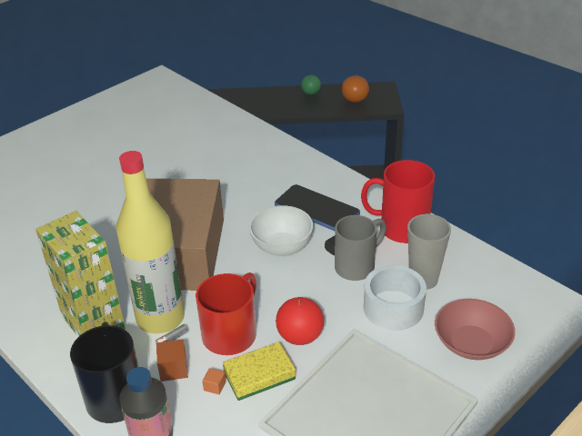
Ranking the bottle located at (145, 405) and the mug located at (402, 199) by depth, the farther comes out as the mug.
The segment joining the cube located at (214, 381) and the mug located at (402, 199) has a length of 0.432 m.
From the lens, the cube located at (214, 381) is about 1.106 m away.
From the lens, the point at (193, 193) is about 1.325 m away.
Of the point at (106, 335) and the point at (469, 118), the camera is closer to the point at (106, 335).
